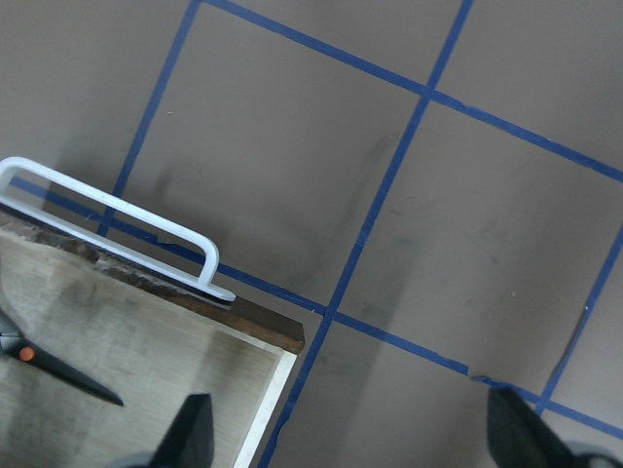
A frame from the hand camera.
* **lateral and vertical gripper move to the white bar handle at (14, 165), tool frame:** Left by 218 millimetres; up by 90 millimetres.
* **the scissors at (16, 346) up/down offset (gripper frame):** Down by 43 millimetres.
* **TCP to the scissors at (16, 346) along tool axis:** 168 millimetres.
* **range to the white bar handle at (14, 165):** 308 millimetres.
